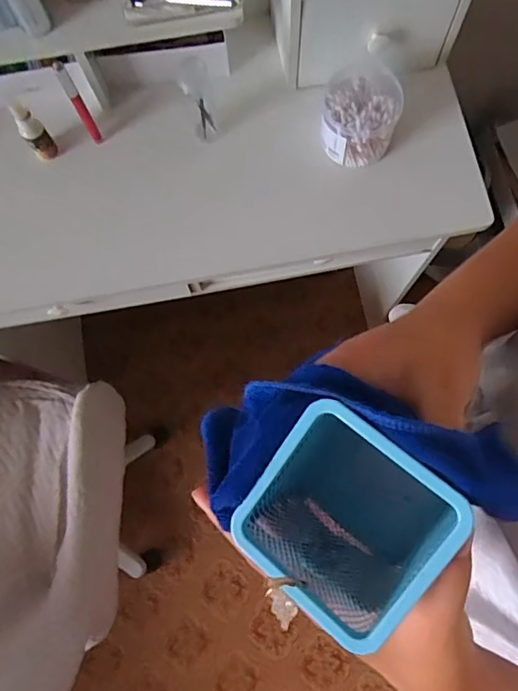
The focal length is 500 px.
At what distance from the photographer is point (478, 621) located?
0.344 meters

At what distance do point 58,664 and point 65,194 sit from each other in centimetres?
65.4

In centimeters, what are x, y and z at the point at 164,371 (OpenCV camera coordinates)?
(-27.7, 7.6, 149.8)

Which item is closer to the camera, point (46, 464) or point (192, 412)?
point (46, 464)

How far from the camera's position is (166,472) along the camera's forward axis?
1.360 metres

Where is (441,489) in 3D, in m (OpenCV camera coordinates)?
(0.071, 0.056, 0.194)

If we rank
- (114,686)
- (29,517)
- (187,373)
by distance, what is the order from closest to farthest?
(29,517) < (114,686) < (187,373)

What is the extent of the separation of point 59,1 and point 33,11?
0.047 m

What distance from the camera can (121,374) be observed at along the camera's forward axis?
1451mm

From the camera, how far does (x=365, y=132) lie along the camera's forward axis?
2.018 feet

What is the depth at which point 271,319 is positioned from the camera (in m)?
1.504

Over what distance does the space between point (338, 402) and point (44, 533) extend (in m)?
0.840

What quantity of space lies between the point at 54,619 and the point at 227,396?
0.954m

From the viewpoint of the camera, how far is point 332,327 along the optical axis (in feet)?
5.184

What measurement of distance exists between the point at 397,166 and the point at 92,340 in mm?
968

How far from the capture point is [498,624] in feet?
1.110

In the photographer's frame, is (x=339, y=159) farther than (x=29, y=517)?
No

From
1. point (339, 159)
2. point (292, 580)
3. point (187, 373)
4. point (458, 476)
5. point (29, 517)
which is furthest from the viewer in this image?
point (187, 373)

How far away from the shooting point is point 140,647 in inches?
49.27

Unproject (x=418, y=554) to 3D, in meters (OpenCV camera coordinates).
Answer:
(0.089, 0.117, 0.280)

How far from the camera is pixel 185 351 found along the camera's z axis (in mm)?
1493

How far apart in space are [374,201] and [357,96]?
142 mm

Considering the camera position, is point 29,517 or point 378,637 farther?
point 29,517
